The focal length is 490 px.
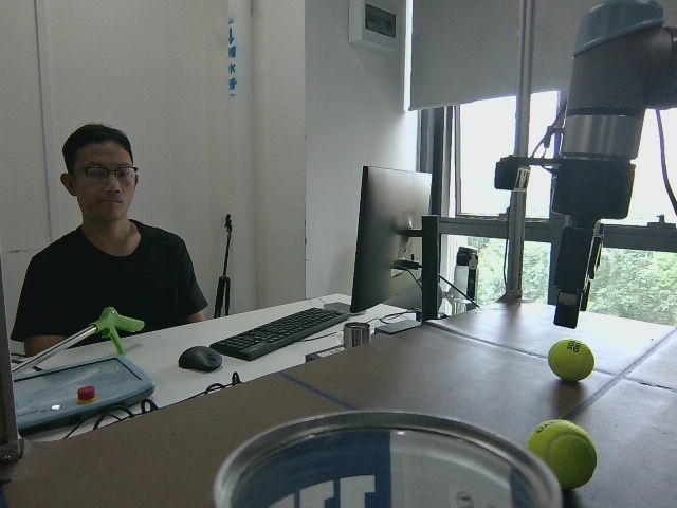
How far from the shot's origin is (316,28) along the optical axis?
7.816ft

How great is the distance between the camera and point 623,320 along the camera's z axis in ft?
3.735

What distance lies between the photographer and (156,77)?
2532 mm

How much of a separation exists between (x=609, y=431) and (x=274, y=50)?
2324 mm

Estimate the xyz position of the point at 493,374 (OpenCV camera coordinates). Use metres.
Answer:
(0.256, 0.195, 0.813)

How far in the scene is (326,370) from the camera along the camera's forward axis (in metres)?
0.827

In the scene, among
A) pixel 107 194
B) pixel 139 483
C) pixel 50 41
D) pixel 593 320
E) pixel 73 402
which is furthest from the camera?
pixel 50 41

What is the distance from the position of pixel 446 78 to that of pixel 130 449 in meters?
2.569

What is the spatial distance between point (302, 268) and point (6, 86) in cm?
153.7

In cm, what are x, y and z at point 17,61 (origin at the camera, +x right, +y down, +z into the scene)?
(-139.7, -84.5, 212.2)

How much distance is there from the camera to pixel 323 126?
8.144 ft

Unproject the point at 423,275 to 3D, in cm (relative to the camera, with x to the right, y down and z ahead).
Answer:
(21.8, 5.0, 126.0)

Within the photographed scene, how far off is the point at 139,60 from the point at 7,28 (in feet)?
1.845

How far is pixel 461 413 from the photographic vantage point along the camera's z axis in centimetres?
67.4

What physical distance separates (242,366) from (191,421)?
1.549 feet

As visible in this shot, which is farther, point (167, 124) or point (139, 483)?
point (167, 124)

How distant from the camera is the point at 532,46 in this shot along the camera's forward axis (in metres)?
1.233

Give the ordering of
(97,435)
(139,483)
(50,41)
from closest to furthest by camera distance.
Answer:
(139,483)
(97,435)
(50,41)

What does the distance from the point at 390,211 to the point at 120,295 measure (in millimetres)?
793

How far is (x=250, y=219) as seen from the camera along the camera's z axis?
2.714m

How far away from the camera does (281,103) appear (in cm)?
247.3

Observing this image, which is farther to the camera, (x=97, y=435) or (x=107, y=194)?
(x=107, y=194)

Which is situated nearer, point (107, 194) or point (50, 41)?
point (107, 194)
